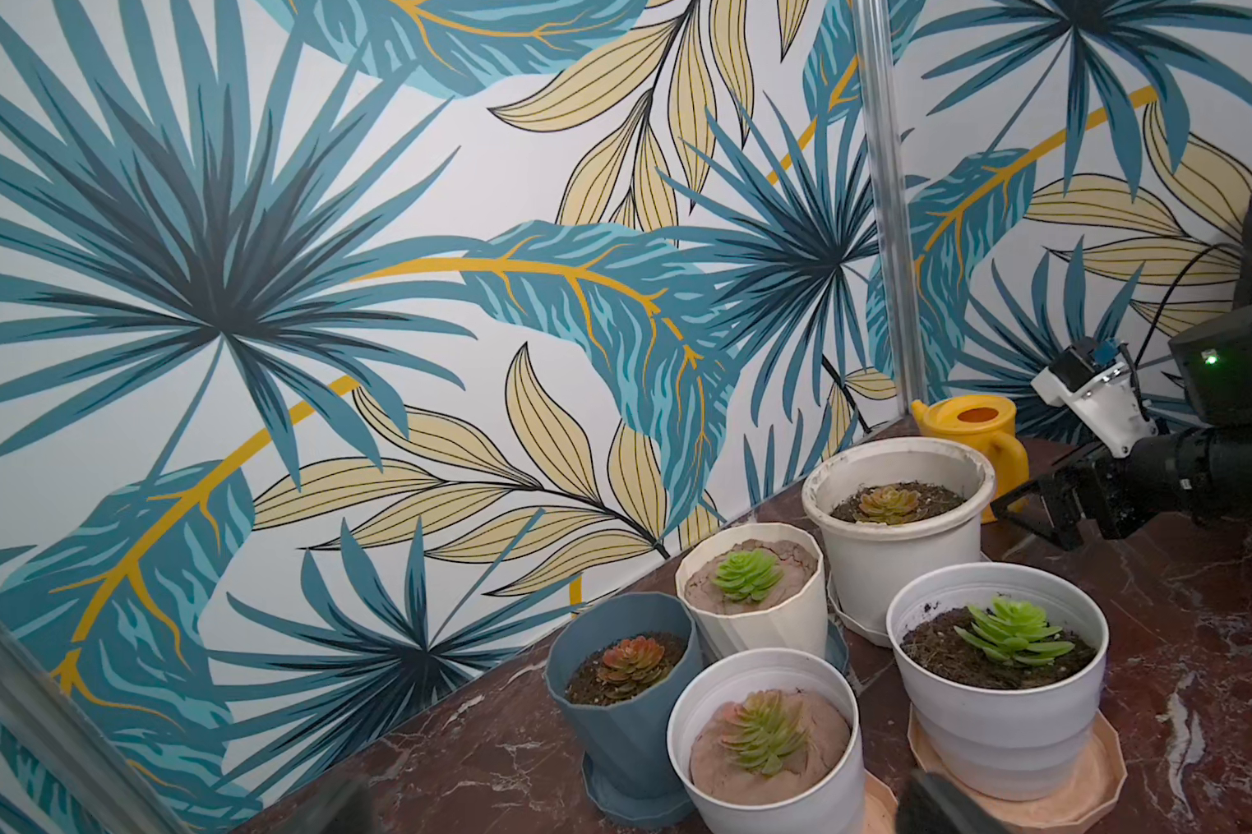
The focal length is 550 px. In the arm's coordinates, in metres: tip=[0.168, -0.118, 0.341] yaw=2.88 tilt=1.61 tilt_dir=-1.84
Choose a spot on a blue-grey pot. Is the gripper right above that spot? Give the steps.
Blue-grey pot: at (621, 730)
Spot straight below the gripper: below the image
Gap right in the image: about -0.081 m
Gap up in the image: about 0.251 m
Image right, in the arm's axes = (cos(yaw), sin(yaw)) = (cos(2.88), sin(2.88)) = (-0.966, 0.259)
Image up, in the arm's axes = (-sin(yaw), cos(yaw)) = (-0.259, -0.966)
Move = gap right * image right + gap up * image up = -0.081 * (-0.966, 0.259) + 0.251 * (-0.259, -0.966) = (0.013, -0.263) m
Goal = tip + move = (0.168, -0.118) + (0.013, -0.263) = (0.181, -0.381) m
Distance to move = sqrt(0.013^2 + (-0.263)^2) = 0.263 m
Lined up (within 0.02 m)? 0.263 >= 0.02, so no
